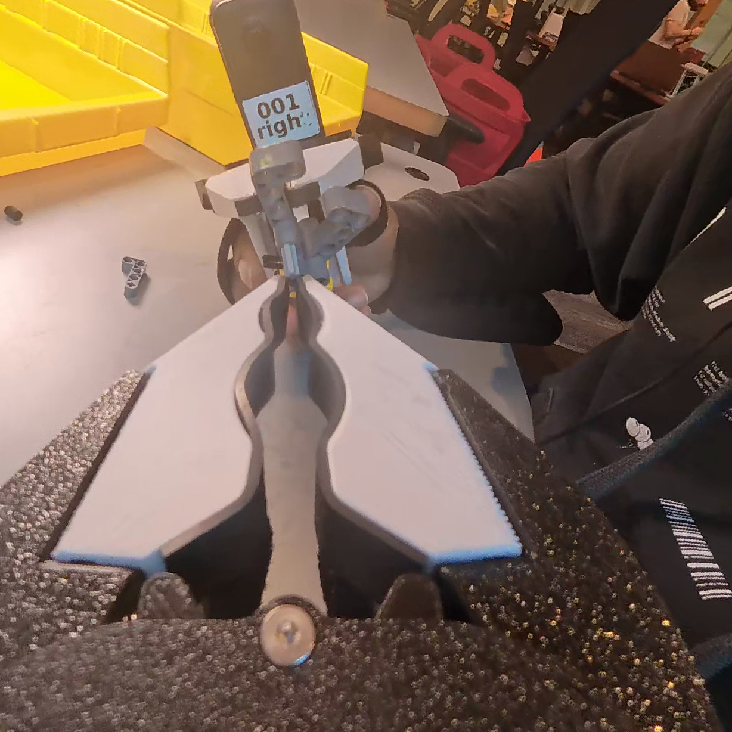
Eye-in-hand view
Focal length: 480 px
far object the surface at <516, 109> vs the surface at <19, 386> ... surface at <516, 109>
distance the surface at <516, 109> to the surface at <261, 710> (cm) ... 115.9
range to the surface at <384, 575> (cm) ... 7.4
the surface at <21, 341> camera range (cm) ... 22.5
